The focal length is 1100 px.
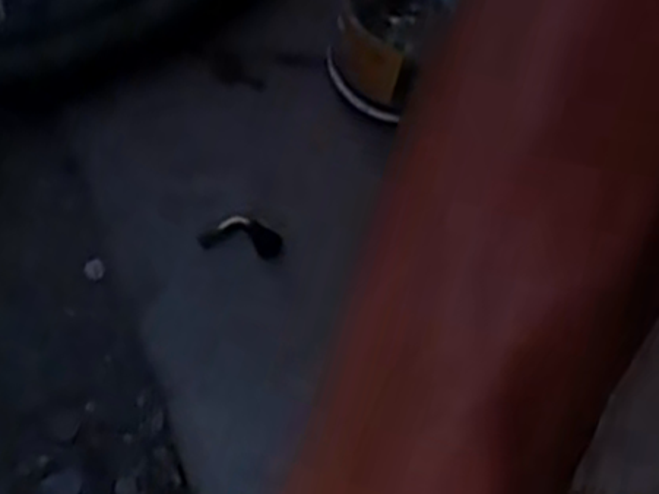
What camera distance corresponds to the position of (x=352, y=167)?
625 millimetres

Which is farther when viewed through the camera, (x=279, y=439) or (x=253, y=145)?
(x=253, y=145)

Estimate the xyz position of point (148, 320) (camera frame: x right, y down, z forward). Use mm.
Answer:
(-100, 40, 596)

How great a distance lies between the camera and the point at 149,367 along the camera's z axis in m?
0.595

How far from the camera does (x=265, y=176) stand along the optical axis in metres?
0.615

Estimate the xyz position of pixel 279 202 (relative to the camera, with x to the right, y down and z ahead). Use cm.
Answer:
(-2.8, -2.5, 60.7)

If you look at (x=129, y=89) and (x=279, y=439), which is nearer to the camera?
(x=279, y=439)

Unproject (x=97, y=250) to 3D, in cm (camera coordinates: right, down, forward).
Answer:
(-13.1, 0.2, 61.0)

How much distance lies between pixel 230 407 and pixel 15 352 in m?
0.129

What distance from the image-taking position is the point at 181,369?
1.898 ft

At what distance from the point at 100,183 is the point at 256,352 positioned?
0.440 feet

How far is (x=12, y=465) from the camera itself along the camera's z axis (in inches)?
22.13

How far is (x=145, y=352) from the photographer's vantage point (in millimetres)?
596

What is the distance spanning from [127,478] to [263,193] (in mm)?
172

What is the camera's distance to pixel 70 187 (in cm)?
62.0

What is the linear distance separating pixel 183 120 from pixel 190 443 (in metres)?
0.187

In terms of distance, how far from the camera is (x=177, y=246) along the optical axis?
0.600 meters

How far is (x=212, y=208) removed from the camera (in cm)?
60.4

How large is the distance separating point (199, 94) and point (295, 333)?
6.06 inches

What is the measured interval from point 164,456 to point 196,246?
11.5cm
